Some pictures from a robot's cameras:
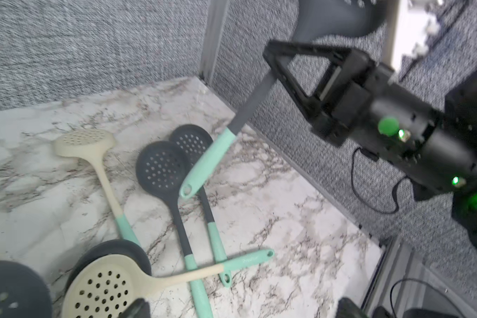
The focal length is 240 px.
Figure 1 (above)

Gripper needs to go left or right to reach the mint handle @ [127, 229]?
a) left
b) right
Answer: a)
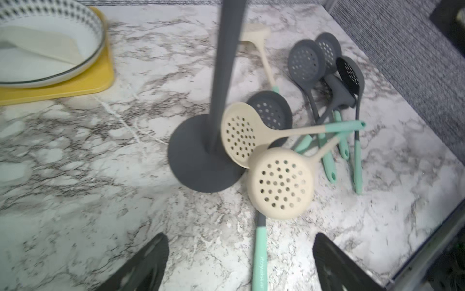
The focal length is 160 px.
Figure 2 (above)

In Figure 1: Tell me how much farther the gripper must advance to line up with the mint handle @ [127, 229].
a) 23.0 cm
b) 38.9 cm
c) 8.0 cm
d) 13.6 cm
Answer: a)
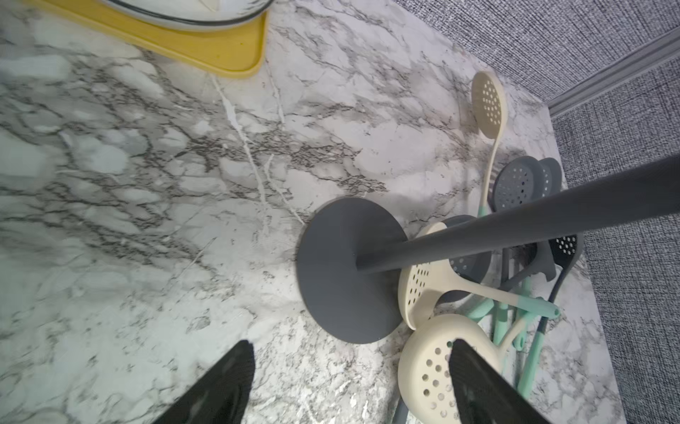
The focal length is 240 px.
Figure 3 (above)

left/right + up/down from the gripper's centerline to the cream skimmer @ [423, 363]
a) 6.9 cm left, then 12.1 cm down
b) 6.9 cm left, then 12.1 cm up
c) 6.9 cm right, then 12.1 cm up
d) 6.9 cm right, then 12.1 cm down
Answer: d)
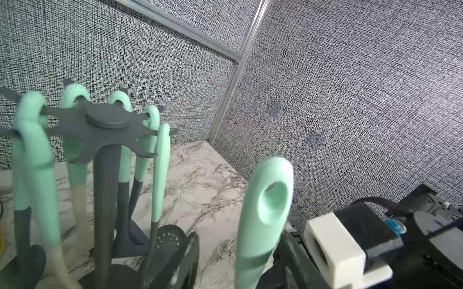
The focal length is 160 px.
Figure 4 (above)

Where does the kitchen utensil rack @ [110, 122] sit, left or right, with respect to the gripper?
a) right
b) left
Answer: b)
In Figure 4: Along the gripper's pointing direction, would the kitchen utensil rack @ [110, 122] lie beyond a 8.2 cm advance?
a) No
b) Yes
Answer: a)
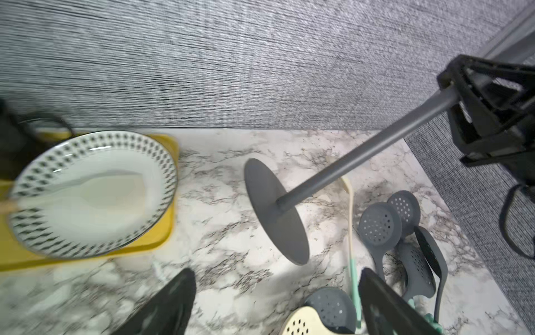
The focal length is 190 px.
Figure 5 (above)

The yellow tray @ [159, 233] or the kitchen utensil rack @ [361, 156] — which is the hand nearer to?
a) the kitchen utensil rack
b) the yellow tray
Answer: a)
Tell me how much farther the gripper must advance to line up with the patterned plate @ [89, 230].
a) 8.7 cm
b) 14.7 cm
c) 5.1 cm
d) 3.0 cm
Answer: b)
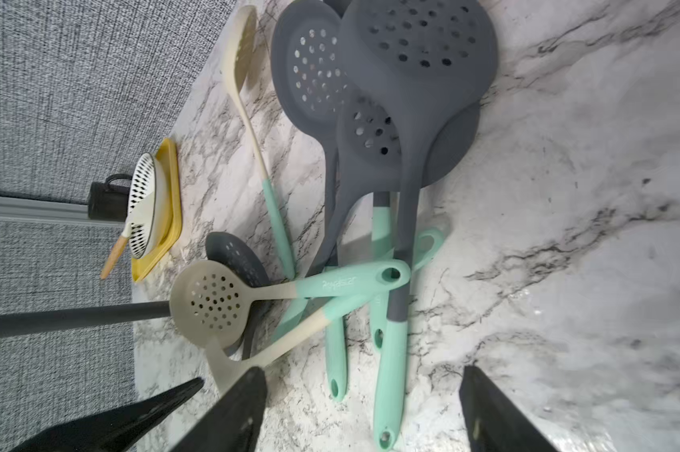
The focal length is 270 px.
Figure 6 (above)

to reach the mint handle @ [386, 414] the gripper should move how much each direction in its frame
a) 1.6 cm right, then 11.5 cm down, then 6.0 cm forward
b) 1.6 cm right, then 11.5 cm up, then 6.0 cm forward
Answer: a)
